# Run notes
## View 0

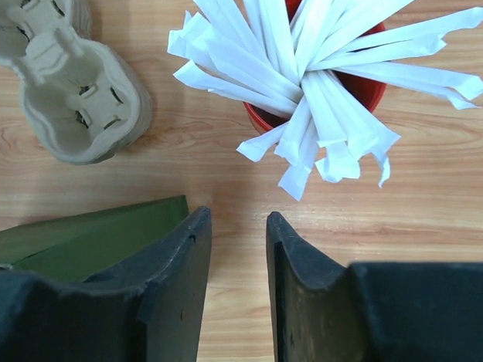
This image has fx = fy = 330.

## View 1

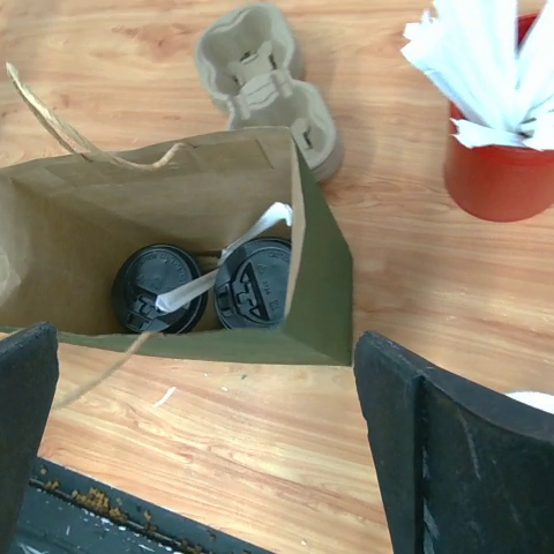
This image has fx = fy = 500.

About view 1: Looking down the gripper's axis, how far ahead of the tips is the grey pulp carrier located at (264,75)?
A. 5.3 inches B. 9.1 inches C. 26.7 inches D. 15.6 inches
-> D
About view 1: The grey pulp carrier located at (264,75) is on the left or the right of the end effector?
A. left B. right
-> B
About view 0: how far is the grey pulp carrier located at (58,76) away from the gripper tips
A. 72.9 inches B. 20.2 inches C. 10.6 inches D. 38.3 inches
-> C
